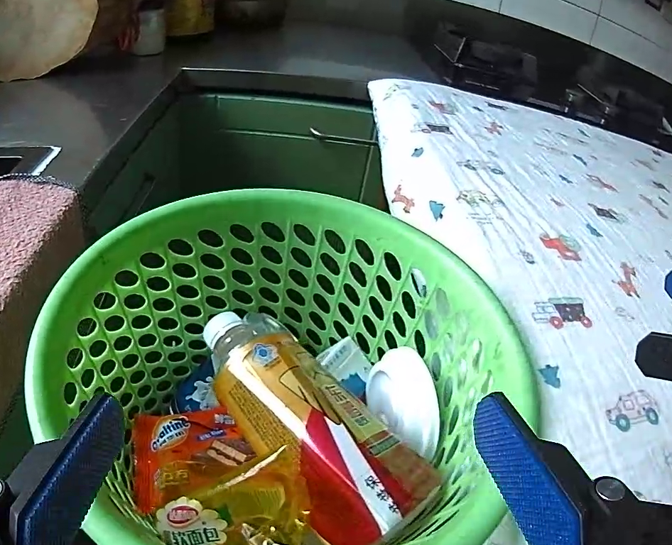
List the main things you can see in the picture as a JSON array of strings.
["green plastic basket", "bottle with an orange and red label", "orange snack packet", "yellow snack packet", "white rounded object", "patterned white cloth", "pink cloth", "dark countertop", "green cabinets", "gripper fingers"]
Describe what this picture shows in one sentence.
Two blue and black gripper fingers are at either side of a green plastic basket holding a bottle, snack packets and other items, in what looks like a kitchen with a white cloth printed with vehicles and animals.
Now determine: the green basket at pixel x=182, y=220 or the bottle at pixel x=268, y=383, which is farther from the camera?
I'd go with the green basket.
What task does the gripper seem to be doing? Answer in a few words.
Handling items in a basket
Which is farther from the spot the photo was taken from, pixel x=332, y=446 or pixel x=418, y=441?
Pixel x=418, y=441 sits farther back.
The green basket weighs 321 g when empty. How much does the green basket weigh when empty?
The green basket weighs 321 g when empty.
